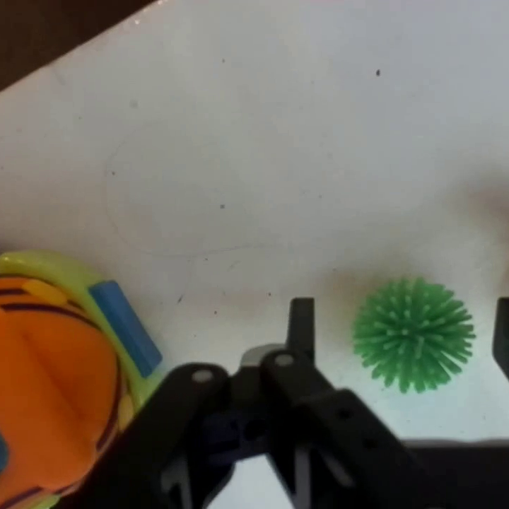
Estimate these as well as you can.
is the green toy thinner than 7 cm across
Yes

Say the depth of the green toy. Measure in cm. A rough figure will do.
16 cm

